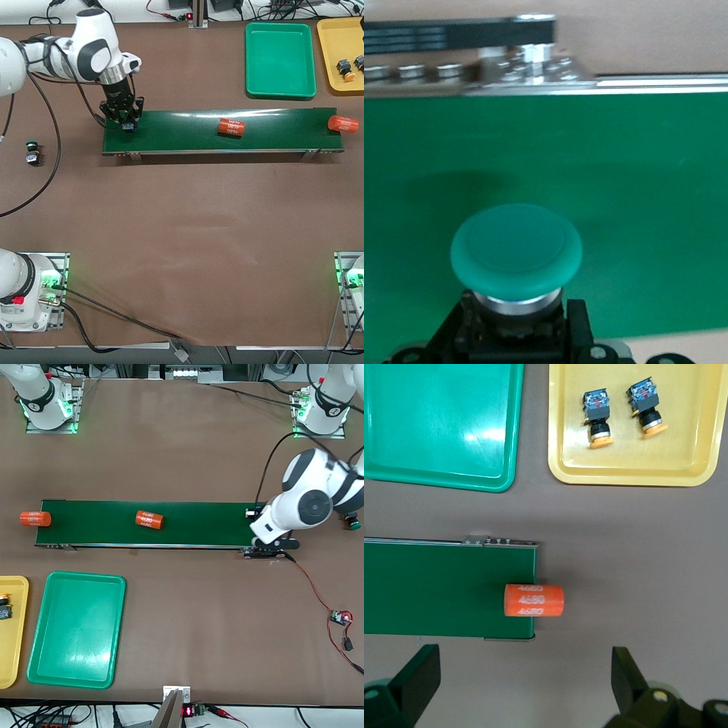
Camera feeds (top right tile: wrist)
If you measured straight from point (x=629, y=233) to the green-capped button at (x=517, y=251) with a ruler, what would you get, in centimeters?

roughly 8.4 cm

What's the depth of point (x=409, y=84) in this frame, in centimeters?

Around 15.4 cm.

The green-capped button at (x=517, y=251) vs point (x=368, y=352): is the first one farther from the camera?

No.

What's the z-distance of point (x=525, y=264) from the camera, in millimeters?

Around 125 mm.

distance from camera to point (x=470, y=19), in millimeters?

Point (x=470, y=19) sits about 204 mm away.

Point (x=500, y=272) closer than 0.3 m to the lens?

Yes.

